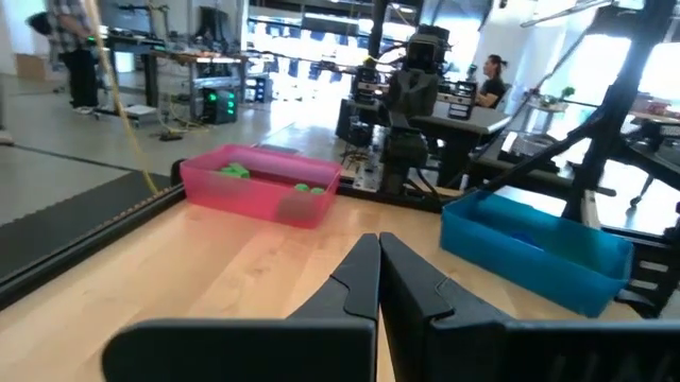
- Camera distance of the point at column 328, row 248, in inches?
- About 20.5 inches from the camera.
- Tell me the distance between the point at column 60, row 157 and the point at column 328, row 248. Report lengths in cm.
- That's roughly 337.7 centimetres.
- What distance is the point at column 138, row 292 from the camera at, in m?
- Roughly 0.374 metres.
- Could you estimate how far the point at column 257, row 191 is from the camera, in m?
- 0.557 metres, roughly.
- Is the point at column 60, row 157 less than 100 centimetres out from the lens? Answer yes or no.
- no
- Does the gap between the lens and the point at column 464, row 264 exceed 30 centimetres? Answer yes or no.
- yes
